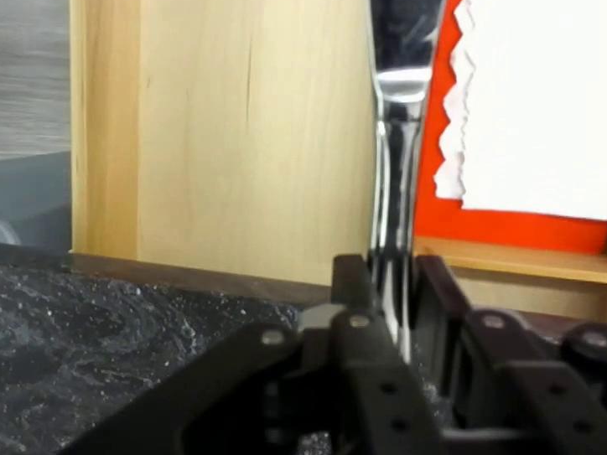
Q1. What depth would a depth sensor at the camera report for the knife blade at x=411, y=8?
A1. approx. 14.6 cm

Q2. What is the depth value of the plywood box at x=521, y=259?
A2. approx. 40.8 cm

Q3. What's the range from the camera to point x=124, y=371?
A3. approx. 34.3 cm

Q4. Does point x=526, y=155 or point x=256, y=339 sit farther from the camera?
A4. point x=526, y=155

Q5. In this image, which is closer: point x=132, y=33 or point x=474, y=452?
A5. point x=474, y=452

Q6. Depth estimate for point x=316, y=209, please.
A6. approx. 46.5 cm

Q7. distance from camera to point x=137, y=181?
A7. approx. 47.7 cm

